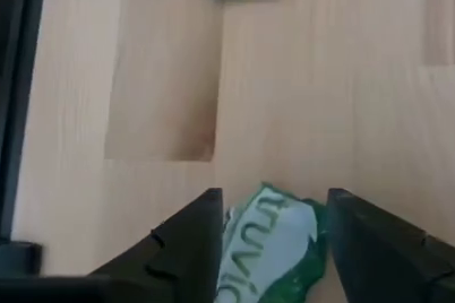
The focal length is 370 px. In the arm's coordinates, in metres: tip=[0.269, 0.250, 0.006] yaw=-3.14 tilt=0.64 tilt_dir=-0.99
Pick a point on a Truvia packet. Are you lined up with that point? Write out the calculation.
Truvia packet: pixel (264, 262)
Where the gripper would land if lowered vertically: (281, 201)
Error right in the picture ~ -0.006 m
Error up in the picture ~ -0.019 m
Picture right, in the arm's axes = (cos(yaw), sin(yaw)) = (cos(-3.14), sin(-3.14)) = (-1.000, -0.002)
Picture up, in the arm's axes = (-sin(yaw), cos(yaw)) = (0.002, -1.000)
Move = error right * picture right + error up * picture up = -0.006 * (-1.000, -0.002) + (-0.019) * (0.002, -1.000) = (0.006, 0.019) m
New position = tip + move = (0.269, 0.250) + (0.006, 0.019) = (0.275, 0.269) m
Distance to move = sqrt(0.006**2 + 0.019**2) = 0.01992 m
Lined up (within 0.02 m)? 0.01992 < 0.02, so yes
